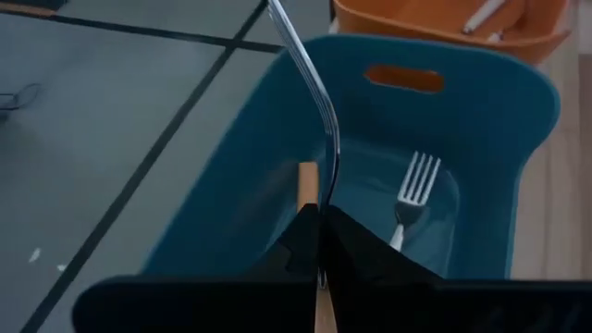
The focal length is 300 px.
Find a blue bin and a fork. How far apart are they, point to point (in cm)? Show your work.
Blue bin: at (481, 110), depth: about 21.5 cm
Fork: at (413, 189), depth: about 27.1 cm
Offset across the image: about 6.7 cm
Depth offset = 27.1 - 21.5 = 5.6 cm
Total distance = sqrt(offset across the image^2 + depth offset^2) = sqrt(6.7^2 + 5.6^2) = 8.7 cm
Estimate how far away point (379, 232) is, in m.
0.263
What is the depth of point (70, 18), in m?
2.453
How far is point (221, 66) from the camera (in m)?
1.785
